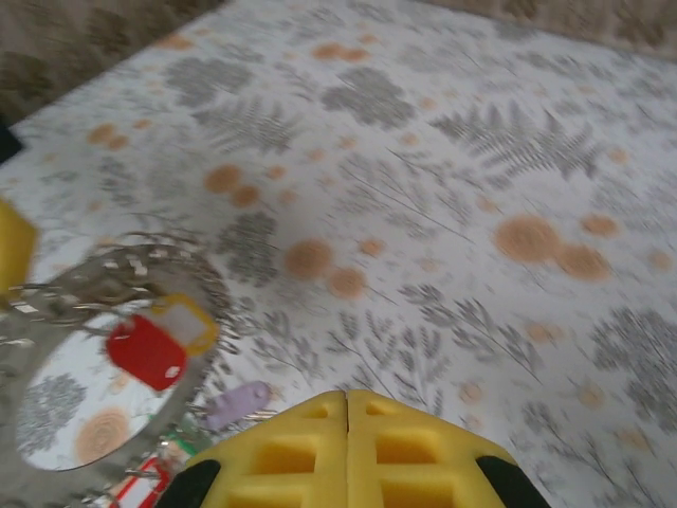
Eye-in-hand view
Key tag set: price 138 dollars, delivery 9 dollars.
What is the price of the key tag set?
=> 138 dollars
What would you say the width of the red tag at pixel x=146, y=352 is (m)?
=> ~0.023m
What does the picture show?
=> A yellow gripper over a white tablecloth with grey leaves and orange circular motifs, beside a ring of metal loops holding colourful plastic tags.
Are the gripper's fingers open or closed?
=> Closed, tips together
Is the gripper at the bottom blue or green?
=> Yellow
